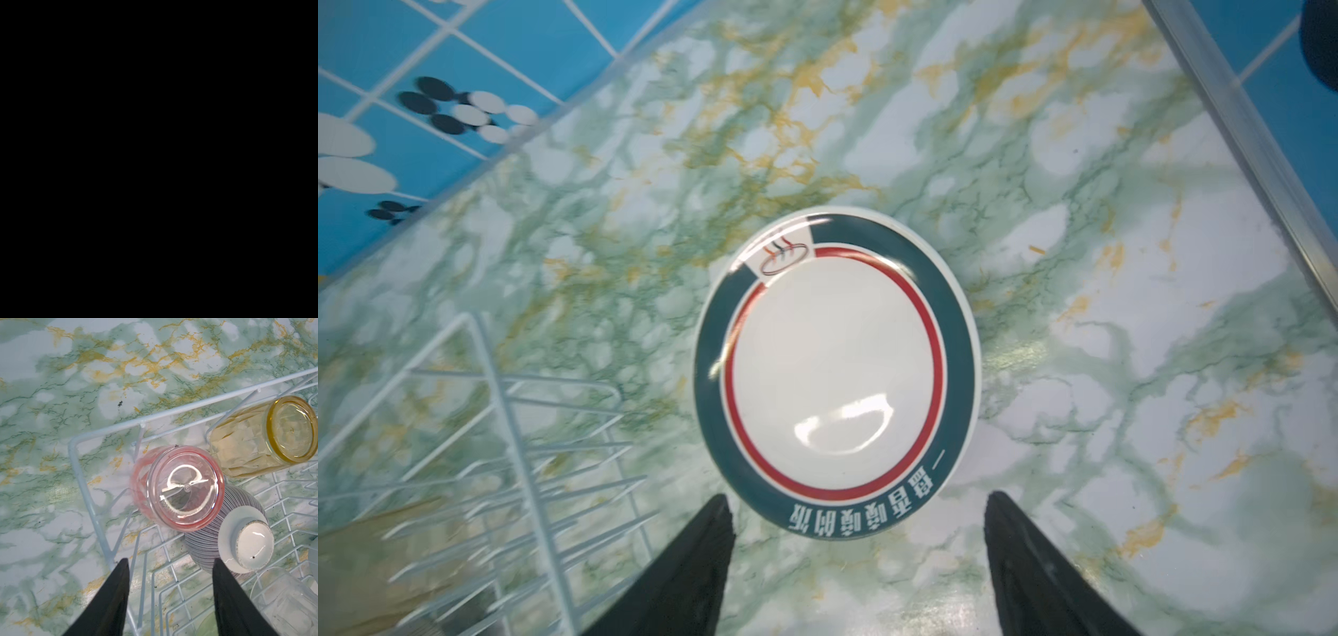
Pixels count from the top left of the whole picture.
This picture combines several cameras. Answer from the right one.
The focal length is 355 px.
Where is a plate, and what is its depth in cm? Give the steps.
Location: (836, 359)
Endpoints: (694, 373), (980, 373)
Size in the image = 980 - 694 = 286 px
Real size ≈ 17.9 cm
Distance = focal length · real size / size in the image = 355 · 17.9 / 286 = 22.2 cm
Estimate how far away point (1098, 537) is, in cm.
19.4
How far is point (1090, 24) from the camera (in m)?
0.22
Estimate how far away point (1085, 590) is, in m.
0.06
